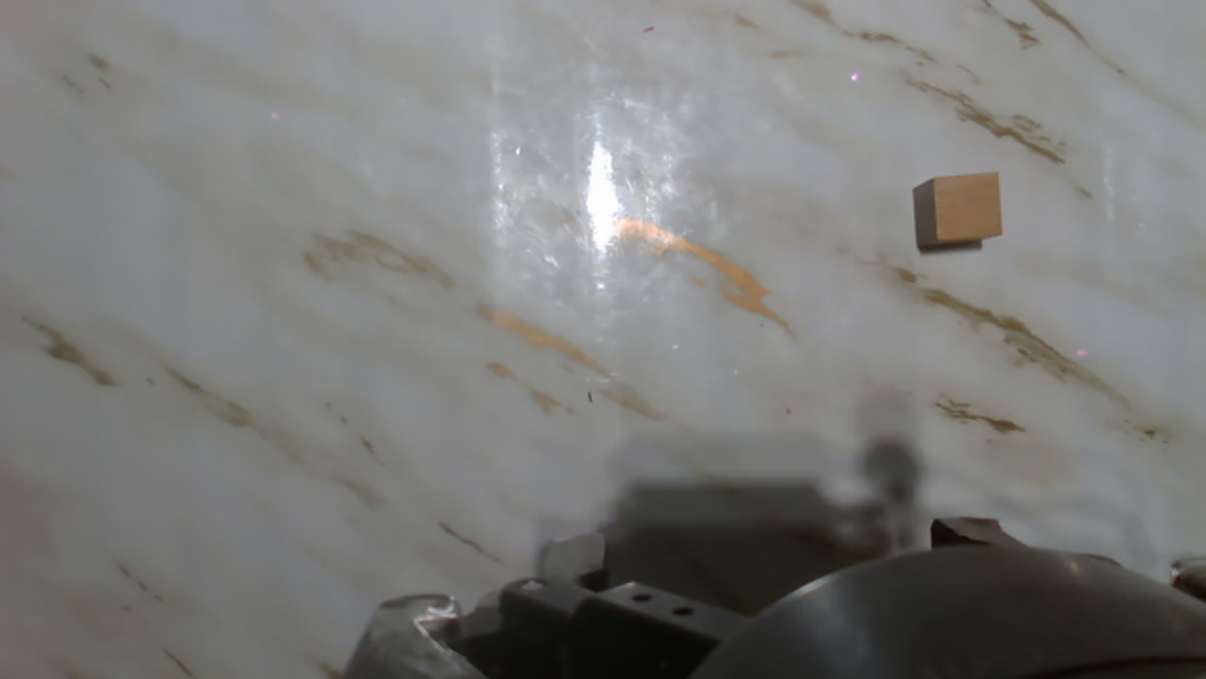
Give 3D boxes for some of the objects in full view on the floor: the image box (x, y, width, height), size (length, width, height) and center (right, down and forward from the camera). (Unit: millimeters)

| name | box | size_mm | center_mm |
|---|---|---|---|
| wooden cube | [914, 172, 88, 77] | [32, 31, 30] | [168, -60, 409] |

